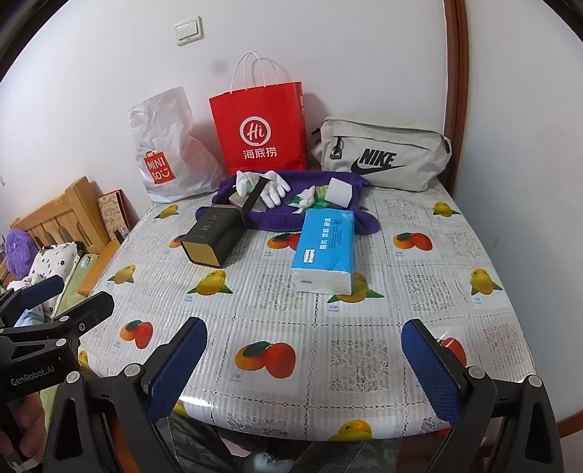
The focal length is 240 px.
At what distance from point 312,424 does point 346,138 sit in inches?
24.11

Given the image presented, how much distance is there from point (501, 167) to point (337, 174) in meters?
0.460

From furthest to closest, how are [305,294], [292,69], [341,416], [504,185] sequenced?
[292,69], [504,185], [305,294], [341,416]

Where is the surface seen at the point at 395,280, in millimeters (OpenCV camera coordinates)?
(172, 73, 370)

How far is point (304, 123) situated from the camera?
25.39 inches

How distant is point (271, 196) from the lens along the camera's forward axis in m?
0.570

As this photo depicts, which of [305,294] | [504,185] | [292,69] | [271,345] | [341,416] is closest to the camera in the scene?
[341,416]

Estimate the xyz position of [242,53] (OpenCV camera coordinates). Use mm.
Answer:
(-151, -544, 555)

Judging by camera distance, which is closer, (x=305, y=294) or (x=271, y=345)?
(x=271, y=345)

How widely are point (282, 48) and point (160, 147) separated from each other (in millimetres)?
439

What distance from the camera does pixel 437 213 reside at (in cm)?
49.8

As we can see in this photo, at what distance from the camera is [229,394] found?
25.6 centimetres

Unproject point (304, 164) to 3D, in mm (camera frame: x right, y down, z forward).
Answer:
(36, -204, 661)

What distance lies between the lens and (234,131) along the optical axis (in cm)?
60.1

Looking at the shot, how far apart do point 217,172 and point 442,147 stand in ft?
2.150

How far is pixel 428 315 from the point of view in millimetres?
307

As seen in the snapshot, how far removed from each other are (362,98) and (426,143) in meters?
0.244

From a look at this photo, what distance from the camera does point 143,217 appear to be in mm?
643

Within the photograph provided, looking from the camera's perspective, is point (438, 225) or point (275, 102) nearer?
point (438, 225)

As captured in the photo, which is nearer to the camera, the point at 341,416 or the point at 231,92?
the point at 341,416

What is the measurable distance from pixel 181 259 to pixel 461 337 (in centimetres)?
53.4

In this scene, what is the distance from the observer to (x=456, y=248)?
404 mm

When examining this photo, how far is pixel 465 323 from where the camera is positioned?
28.1 centimetres
